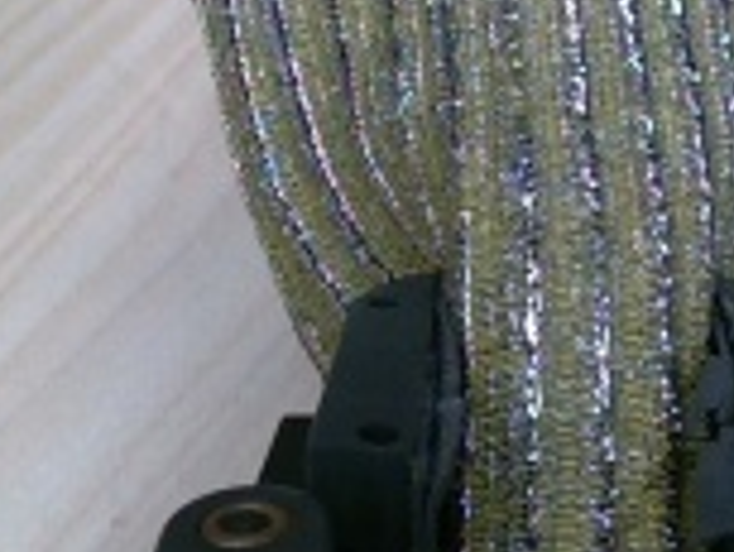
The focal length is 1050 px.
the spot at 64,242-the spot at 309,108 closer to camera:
the spot at 309,108
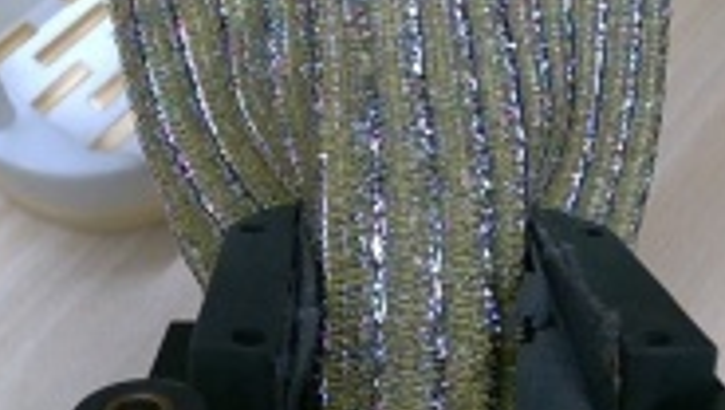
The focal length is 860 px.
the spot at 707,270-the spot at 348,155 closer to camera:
the spot at 348,155
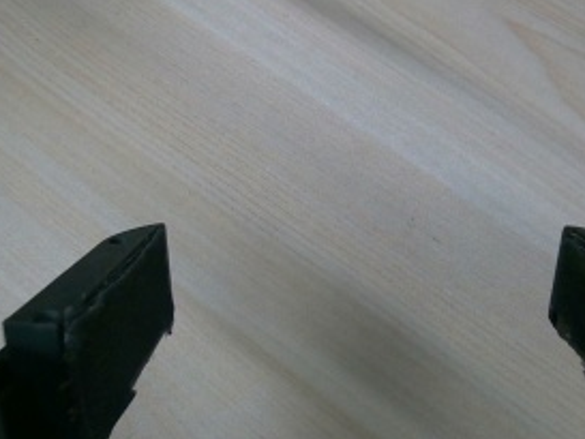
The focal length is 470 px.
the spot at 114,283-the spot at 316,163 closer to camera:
the spot at 114,283
